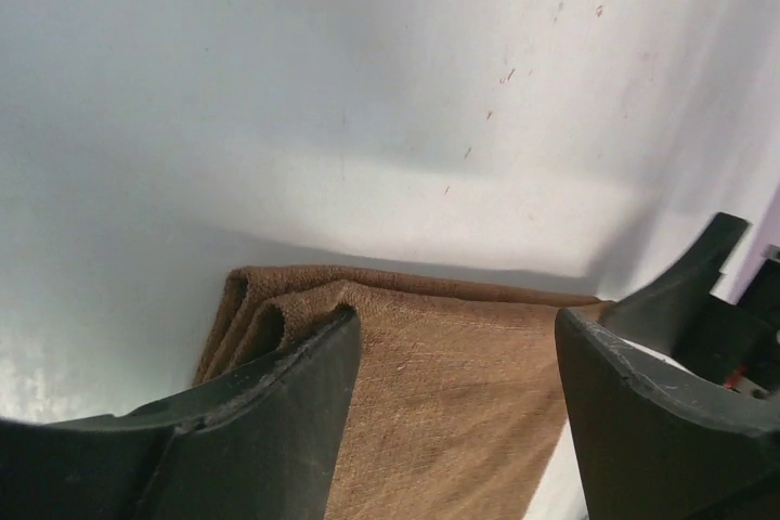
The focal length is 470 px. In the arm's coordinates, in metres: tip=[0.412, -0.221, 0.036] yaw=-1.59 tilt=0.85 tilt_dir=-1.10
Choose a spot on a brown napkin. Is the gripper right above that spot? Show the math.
Brown napkin: pixel (458, 405)
Spot straight below the gripper: (410, 294)
Gap right in the picture ≈ 0.025 m
Gap up in the picture ≈ -0.076 m
Picture right, in the arm's axes = (cos(yaw), sin(yaw)) = (cos(-1.59), sin(-1.59)) = (-0.019, -1.000)
Picture up, in the arm's axes = (-sin(yaw), cos(yaw)) = (1.000, -0.019)
Move = gap right × picture right + gap up × picture up = 0.025 × (-0.019, -1.000) + (-0.076) × (1.000, -0.019) = (-0.076, -0.024) m
Goal = tip + move = (0.412, -0.221) + (-0.076, -0.024) = (0.336, -0.245) m
Distance to move = √((-0.076)² + (-0.024)²) = 0.080 m
Lined up (within 0.02 m)? 0.080 ≥ 0.02, so no
